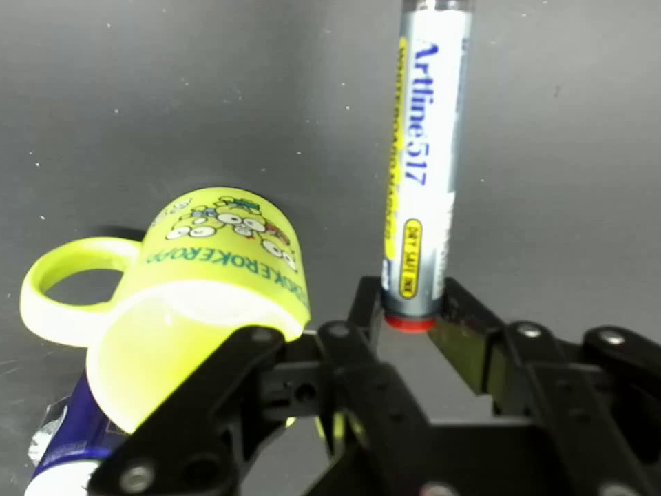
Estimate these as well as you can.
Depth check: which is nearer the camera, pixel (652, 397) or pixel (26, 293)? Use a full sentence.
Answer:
In this photo, of pixel (652, 397) and pixel (26, 293), the one closer to the camera is pixel (652, 397).
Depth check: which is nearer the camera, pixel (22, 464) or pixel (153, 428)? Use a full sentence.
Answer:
In this photo, of pixel (22, 464) and pixel (153, 428), the one closer to the camera is pixel (153, 428).
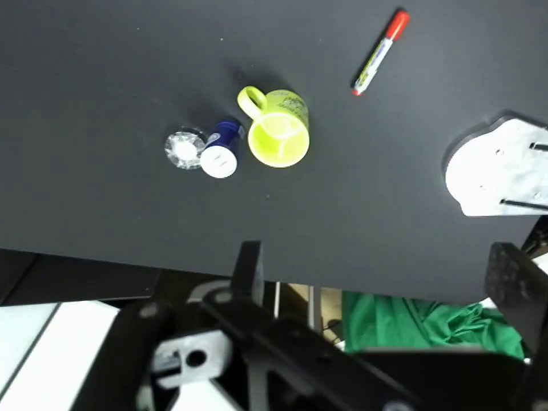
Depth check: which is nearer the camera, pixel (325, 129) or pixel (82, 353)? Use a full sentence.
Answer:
In this photo, of pixel (325, 129) and pixel (82, 353), the one closer to the camera is pixel (325, 129).
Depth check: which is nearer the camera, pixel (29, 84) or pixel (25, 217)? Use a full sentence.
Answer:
In this photo, of pixel (29, 84) and pixel (25, 217), the one closer to the camera is pixel (29, 84).
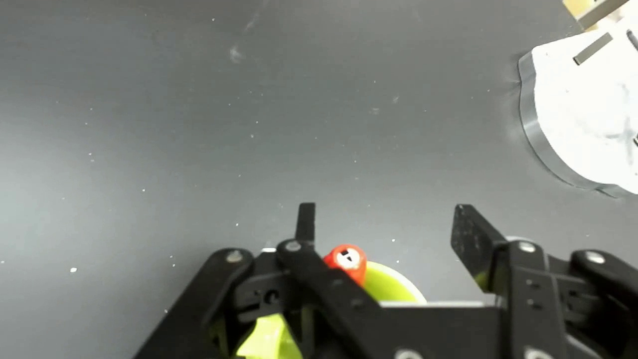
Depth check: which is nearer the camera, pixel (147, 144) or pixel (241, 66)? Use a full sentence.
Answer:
In this photo, of pixel (147, 144) and pixel (241, 66), the one closer to the camera is pixel (147, 144).
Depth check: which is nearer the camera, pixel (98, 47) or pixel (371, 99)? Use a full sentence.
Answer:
In this photo, of pixel (98, 47) and pixel (371, 99), the one closer to the camera is pixel (98, 47).
